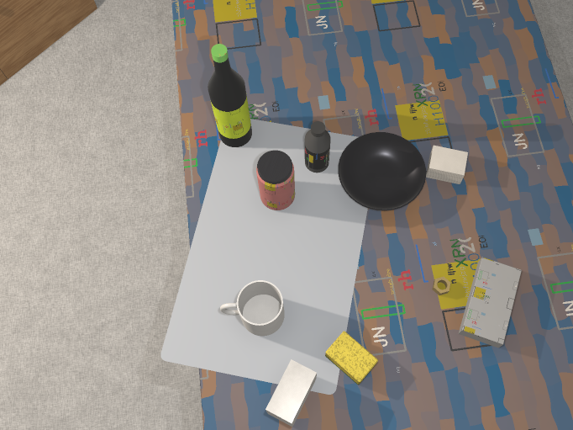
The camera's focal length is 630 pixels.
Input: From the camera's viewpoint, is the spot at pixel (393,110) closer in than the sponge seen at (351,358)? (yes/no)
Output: no
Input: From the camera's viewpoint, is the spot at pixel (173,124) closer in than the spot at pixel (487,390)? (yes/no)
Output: no
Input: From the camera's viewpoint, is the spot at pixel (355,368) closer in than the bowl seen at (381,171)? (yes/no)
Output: yes
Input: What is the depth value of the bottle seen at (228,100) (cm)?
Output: 127 cm
